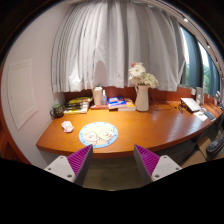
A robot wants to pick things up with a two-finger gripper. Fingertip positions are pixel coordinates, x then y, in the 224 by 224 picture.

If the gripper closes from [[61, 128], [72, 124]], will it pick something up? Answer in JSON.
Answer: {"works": true}

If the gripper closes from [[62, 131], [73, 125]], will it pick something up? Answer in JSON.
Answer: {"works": true}

